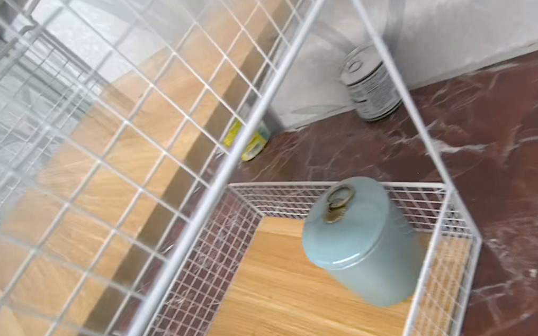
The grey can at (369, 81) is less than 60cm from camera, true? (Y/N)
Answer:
Y
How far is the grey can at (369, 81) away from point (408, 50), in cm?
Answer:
Around 7.6cm
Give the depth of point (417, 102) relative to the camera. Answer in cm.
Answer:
Around 44.0cm
